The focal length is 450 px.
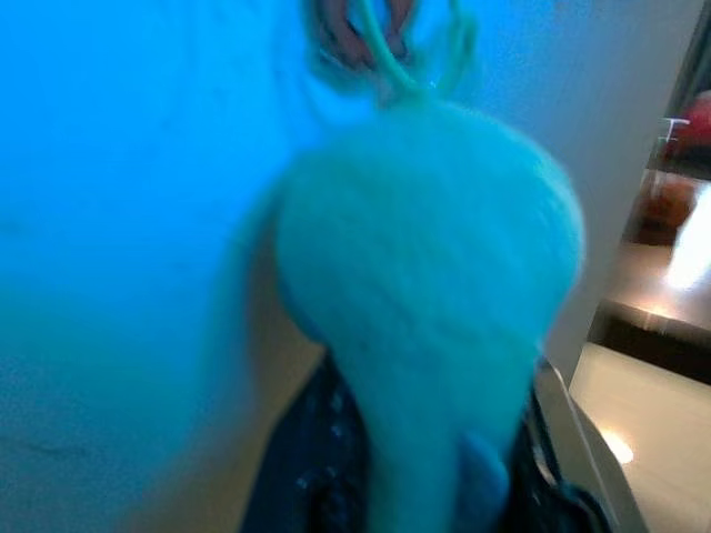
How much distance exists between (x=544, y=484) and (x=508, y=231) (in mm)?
37

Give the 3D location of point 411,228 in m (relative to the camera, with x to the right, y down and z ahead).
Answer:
(0.008, -0.005, 0.066)

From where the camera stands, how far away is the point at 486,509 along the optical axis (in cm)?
6.4

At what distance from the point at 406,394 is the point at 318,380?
0.045 ft

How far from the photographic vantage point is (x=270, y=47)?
8.4cm

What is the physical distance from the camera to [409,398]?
0.07 metres

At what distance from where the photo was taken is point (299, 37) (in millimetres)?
88

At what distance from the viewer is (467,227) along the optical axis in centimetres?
6.6

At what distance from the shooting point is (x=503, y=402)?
0.07m

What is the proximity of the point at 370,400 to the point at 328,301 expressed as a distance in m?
0.02

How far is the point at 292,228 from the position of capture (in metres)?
0.07

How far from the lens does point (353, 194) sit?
2.74 inches

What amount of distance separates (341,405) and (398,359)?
0.037 feet

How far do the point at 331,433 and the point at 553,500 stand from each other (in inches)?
1.28

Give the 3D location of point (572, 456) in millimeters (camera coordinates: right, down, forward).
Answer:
(31, 28, 66)

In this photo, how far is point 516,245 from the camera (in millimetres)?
66

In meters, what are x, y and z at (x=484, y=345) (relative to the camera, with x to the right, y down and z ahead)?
(0.018, 0.012, 0.065)
